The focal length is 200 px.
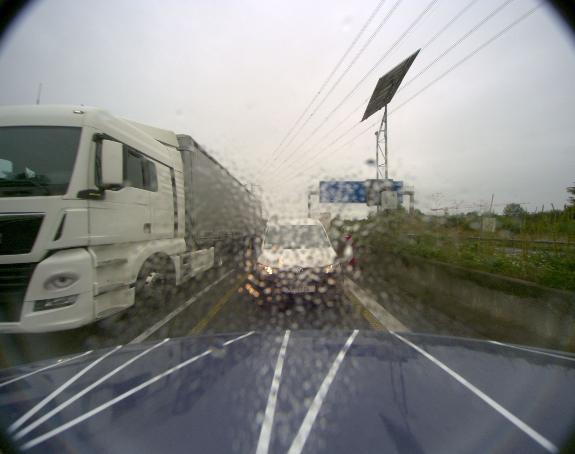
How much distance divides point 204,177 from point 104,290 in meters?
4.21

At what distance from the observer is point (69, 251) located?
2481mm

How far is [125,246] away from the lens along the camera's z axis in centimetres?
321

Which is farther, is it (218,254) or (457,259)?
(218,254)

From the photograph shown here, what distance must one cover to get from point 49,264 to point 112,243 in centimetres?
67

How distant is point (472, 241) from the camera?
23.1 metres

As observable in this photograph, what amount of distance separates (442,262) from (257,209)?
1336 cm

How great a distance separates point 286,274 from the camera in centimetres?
357

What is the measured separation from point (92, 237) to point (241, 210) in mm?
8380

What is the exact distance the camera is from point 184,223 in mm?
5247

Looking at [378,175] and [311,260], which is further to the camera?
[378,175]

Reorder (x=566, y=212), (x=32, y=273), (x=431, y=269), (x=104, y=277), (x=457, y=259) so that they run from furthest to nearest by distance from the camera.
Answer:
(x=566, y=212), (x=457, y=259), (x=431, y=269), (x=104, y=277), (x=32, y=273)

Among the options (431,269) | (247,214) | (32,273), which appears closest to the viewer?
(32,273)

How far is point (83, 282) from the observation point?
2.58 metres

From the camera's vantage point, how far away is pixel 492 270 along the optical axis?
10.1ft

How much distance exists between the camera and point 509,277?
3.00 metres

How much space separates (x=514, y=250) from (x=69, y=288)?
6182 mm

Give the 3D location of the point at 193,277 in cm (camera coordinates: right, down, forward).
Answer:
(-253, 130, 540)

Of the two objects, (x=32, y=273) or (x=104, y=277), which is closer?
(x=32, y=273)

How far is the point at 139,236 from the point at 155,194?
937 mm

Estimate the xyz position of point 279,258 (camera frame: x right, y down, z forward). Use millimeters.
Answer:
(-193, 597, 4176)

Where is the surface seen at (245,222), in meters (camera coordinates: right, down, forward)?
(-2.50, -0.41, 11.76)

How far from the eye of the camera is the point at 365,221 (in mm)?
74011
